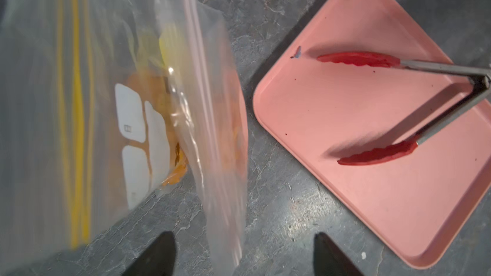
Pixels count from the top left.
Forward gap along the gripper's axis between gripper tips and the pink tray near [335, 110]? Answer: 7 in
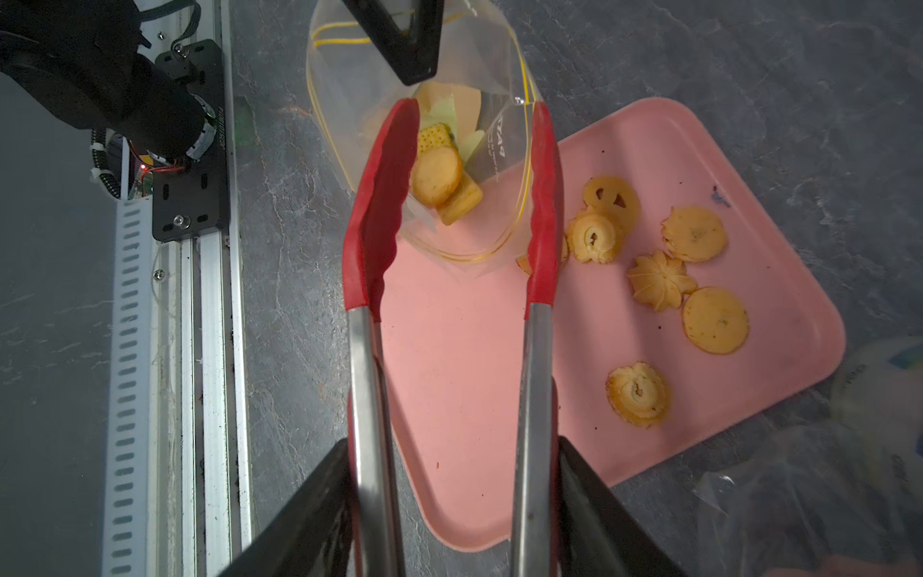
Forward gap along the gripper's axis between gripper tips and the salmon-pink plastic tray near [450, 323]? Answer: 6 in
